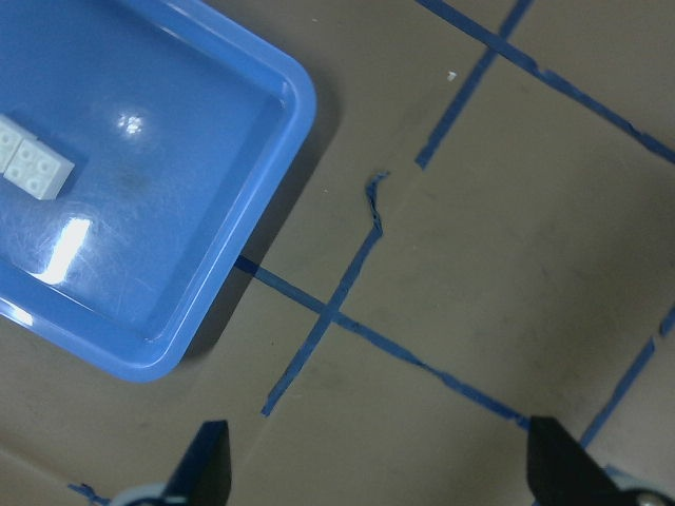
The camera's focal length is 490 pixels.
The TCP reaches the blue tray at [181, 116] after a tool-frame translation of thirteen centimetres to the left, fourteen centimetres up and twenty-two centimetres forward.
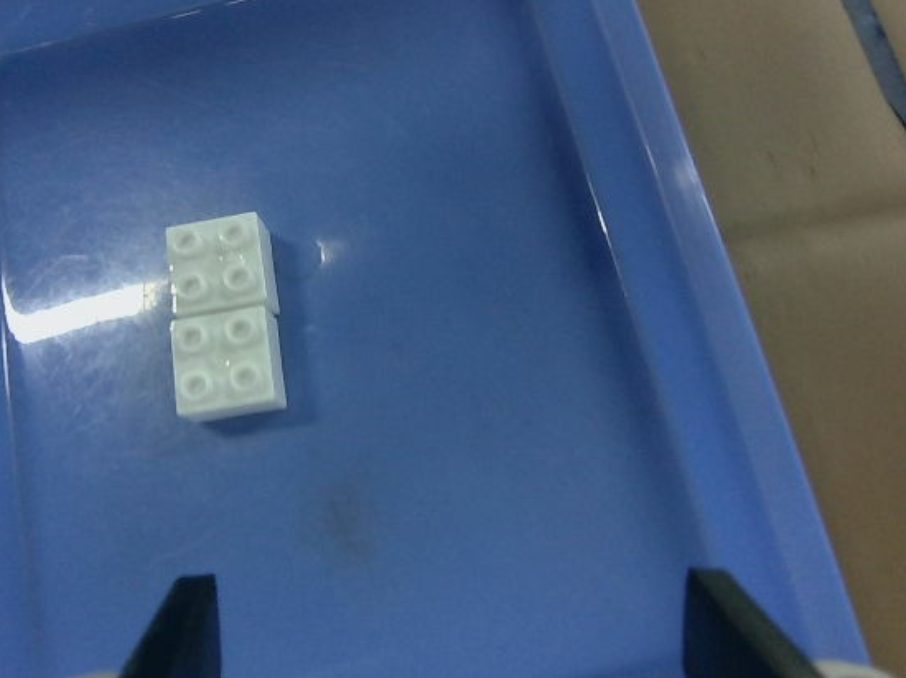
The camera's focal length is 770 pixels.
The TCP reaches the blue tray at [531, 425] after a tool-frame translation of three centimetres to the right, one centimetre up and nine centimetres forward.
